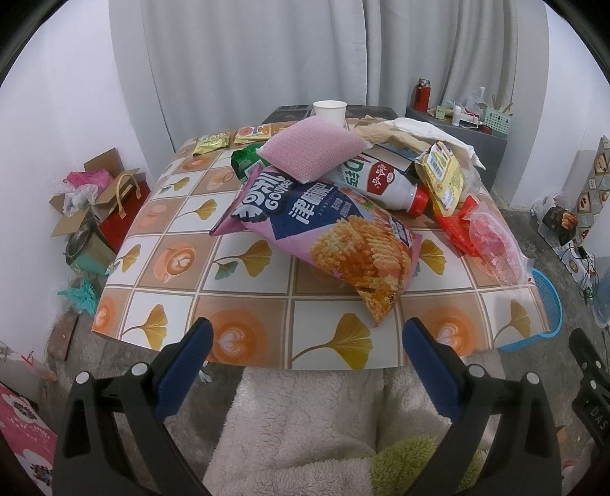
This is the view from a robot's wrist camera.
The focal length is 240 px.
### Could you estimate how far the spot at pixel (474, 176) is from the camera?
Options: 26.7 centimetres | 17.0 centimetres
26.7 centimetres

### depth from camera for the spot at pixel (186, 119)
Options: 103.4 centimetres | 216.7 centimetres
103.4 centimetres

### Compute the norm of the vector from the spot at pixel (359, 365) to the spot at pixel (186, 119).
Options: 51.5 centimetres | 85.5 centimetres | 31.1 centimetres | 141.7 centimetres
141.7 centimetres

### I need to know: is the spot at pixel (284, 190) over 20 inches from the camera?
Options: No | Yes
No

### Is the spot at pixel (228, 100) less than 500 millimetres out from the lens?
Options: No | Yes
No

